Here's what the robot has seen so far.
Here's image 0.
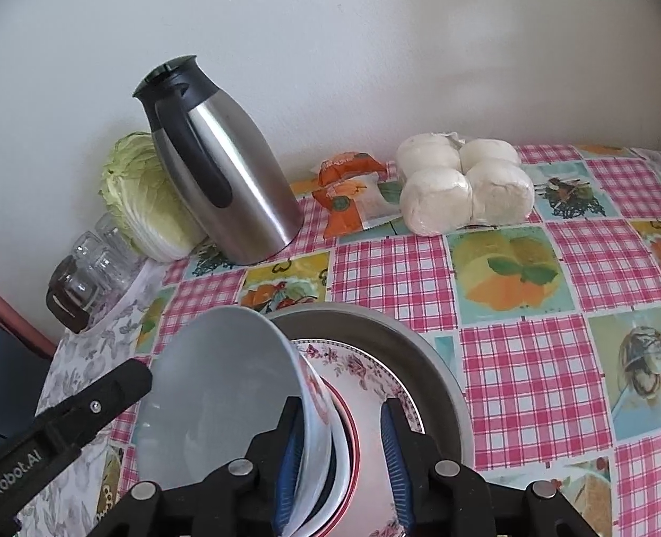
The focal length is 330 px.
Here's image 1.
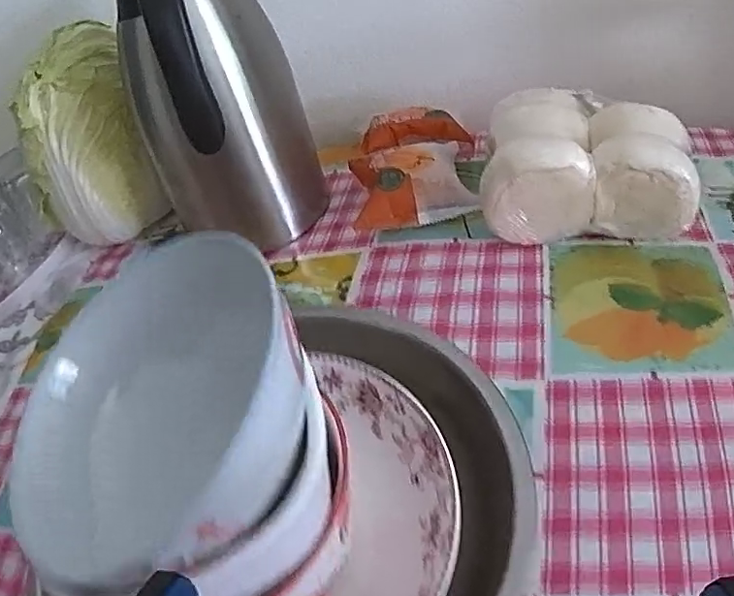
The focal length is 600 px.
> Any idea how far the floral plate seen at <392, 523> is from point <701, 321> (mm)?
219
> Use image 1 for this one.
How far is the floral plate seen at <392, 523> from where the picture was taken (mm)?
243
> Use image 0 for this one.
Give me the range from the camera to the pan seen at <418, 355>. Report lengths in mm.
206
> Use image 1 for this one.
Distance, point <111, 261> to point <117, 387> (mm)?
385
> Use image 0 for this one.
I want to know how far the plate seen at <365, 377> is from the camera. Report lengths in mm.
220
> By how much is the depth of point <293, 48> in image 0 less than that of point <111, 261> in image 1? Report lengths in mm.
152
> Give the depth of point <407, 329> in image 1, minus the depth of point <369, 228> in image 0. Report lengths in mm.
-88
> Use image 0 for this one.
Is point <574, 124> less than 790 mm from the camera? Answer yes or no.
yes
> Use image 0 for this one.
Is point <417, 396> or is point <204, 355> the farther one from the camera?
point <417, 396>
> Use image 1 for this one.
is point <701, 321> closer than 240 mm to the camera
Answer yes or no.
no
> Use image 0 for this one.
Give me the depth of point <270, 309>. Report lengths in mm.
354
